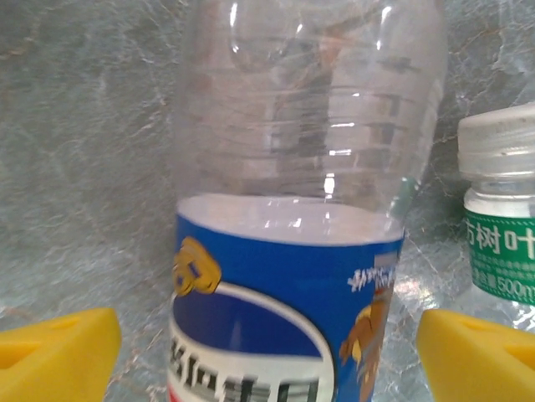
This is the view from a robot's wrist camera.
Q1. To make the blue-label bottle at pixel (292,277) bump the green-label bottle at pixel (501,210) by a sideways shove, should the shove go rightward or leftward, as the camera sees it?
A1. rightward

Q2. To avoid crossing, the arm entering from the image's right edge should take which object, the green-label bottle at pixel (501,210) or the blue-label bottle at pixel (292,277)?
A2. the green-label bottle

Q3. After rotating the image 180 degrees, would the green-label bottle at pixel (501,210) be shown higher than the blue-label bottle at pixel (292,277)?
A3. no

